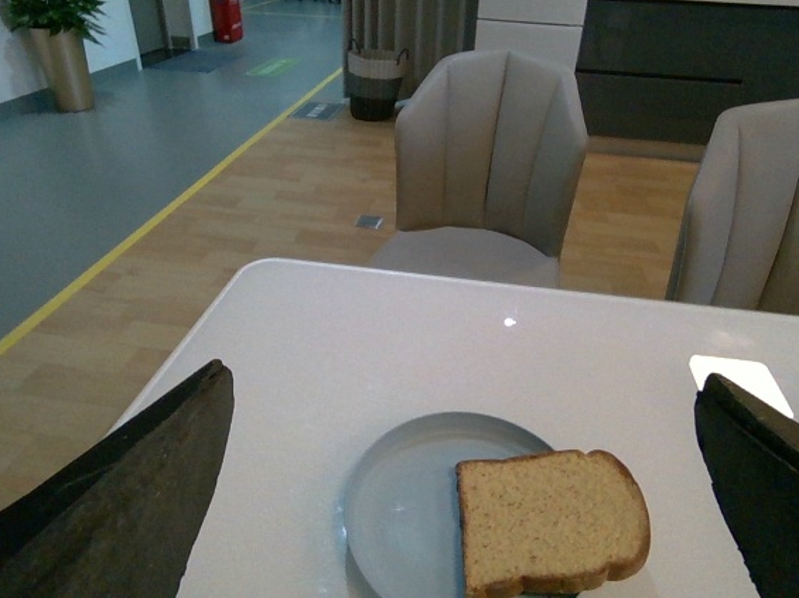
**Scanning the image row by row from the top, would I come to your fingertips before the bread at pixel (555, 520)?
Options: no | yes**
yes

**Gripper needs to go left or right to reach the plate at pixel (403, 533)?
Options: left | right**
left

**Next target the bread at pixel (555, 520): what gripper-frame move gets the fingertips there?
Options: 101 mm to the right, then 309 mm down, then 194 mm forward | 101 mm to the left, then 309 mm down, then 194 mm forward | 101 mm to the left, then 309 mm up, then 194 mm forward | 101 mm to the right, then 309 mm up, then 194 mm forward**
101 mm to the right, then 309 mm down, then 194 mm forward

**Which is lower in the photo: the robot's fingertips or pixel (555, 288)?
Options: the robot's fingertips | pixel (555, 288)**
the robot's fingertips

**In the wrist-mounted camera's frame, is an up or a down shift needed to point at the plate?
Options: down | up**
down

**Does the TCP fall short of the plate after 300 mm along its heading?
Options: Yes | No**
No

